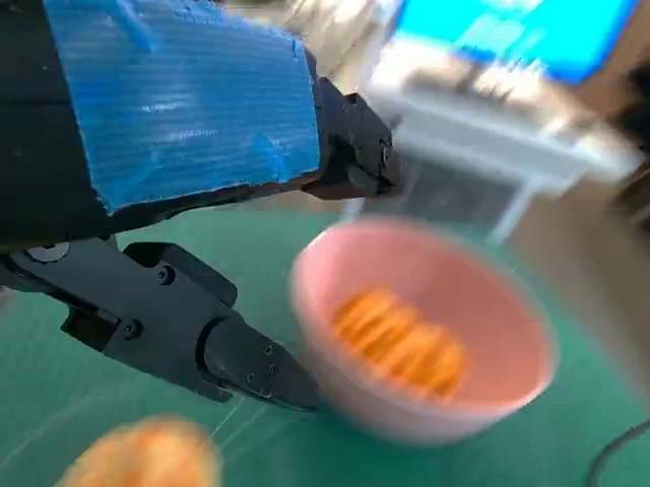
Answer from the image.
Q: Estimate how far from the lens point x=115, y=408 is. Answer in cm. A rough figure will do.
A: ~27 cm
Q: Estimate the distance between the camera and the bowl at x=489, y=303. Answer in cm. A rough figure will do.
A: ~35 cm
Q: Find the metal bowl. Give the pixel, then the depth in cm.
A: No metal bowl visible
